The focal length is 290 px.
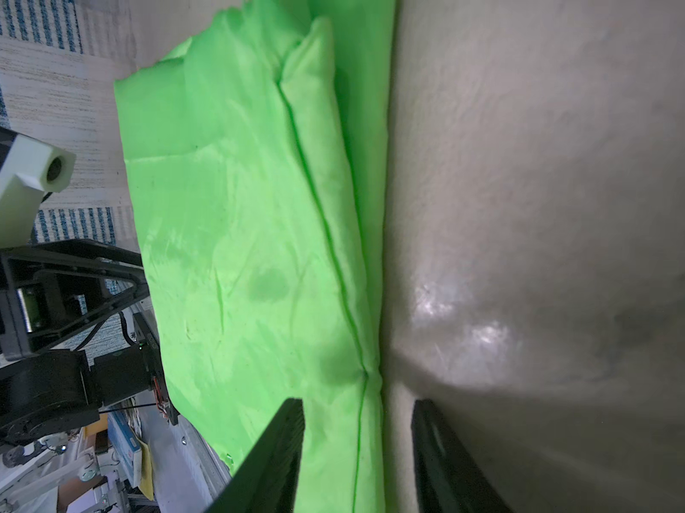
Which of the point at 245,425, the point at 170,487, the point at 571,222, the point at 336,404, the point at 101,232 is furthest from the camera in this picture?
the point at 101,232

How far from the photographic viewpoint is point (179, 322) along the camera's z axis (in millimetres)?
199

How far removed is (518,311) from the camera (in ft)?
0.231

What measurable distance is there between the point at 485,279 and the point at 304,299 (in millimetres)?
61

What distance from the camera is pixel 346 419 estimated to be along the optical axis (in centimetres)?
10.1

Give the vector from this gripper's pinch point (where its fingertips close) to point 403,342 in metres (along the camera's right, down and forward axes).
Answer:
(0.016, -0.022, 0.004)

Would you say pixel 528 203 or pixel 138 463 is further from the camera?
pixel 138 463

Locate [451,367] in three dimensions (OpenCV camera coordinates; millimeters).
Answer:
(34, 32, 87)

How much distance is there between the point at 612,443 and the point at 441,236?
0.191 ft

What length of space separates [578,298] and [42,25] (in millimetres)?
780

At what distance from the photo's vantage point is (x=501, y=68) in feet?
0.205

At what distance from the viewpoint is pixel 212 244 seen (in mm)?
138

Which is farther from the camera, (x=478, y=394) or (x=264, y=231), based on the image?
(x=264, y=231)

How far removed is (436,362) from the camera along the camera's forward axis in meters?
0.091

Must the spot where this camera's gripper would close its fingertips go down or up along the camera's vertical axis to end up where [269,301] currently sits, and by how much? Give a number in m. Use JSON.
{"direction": "up", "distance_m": 0.033}

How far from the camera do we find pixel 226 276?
0.448ft

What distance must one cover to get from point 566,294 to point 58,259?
0.900 ft

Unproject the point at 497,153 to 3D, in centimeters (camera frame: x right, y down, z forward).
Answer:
(3.7, -2.3, 6.7)

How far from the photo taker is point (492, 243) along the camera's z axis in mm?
72

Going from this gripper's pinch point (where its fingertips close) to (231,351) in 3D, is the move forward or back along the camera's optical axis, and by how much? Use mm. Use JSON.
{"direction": "forward", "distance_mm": 57}

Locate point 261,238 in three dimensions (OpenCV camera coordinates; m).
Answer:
(-0.030, -0.006, 0.111)

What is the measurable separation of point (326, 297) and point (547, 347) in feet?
0.210

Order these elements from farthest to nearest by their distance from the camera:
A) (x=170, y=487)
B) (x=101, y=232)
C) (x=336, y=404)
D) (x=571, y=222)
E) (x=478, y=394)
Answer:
(x=101, y=232), (x=170, y=487), (x=336, y=404), (x=478, y=394), (x=571, y=222)

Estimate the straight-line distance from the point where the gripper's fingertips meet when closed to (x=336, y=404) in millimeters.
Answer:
12

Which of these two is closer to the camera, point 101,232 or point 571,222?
point 571,222

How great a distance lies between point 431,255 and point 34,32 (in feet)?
2.439

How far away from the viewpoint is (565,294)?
6.3 centimetres
